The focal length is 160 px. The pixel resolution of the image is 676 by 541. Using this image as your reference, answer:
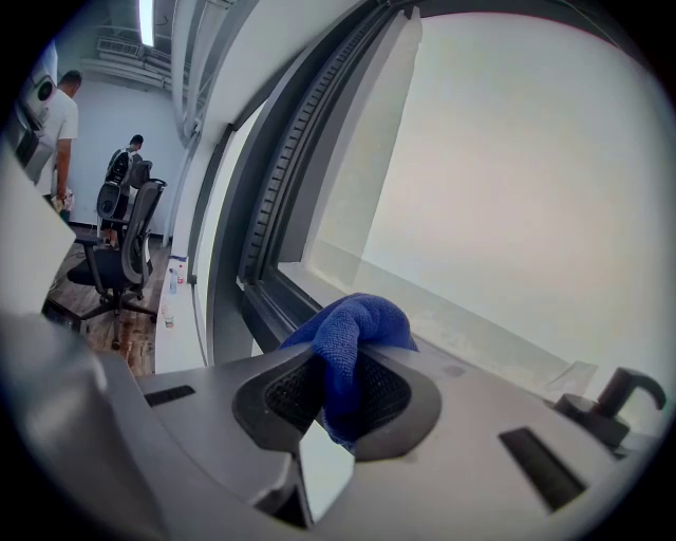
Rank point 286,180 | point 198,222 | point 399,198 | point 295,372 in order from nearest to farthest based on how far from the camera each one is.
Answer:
point 295,372, point 399,198, point 286,180, point 198,222

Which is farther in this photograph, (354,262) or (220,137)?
(220,137)

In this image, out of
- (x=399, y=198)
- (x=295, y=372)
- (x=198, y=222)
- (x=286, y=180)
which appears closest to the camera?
(x=295, y=372)

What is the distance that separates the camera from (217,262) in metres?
0.20

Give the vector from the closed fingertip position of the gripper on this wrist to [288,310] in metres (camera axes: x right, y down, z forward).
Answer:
(-0.045, -0.008, 0.049)

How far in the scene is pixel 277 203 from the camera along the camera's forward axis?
186 mm

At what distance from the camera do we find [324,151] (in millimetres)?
191

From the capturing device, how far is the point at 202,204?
1.24 meters

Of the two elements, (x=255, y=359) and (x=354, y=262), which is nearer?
(x=255, y=359)

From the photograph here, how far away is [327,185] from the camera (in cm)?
21.7

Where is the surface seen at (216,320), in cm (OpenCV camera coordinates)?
(-19.6, 8.6, 20.7)

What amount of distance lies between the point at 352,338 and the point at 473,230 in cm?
13.6

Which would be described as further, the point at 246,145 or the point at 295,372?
the point at 246,145

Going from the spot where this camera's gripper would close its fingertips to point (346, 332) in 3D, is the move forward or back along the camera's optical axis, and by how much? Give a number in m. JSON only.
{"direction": "back", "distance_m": 0.021}

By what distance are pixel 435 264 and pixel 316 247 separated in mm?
158

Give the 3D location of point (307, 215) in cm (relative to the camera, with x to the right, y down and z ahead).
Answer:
(-4.5, -7.1, 21.3)

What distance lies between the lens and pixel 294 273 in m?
0.20

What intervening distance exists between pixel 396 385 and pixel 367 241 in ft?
0.48

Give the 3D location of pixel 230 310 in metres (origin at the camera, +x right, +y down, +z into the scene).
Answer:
(-0.172, 0.069, 0.218)

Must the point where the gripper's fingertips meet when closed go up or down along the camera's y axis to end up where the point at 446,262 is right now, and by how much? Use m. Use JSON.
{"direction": "up", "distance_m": 0.056}

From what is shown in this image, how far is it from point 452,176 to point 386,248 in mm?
102

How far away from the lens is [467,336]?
11.1 centimetres

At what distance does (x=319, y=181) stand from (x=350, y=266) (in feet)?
0.41

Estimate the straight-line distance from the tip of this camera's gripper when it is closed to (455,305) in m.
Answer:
0.11

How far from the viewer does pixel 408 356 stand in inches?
3.02

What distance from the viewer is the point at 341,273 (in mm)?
200

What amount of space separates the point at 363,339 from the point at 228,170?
53.16 inches
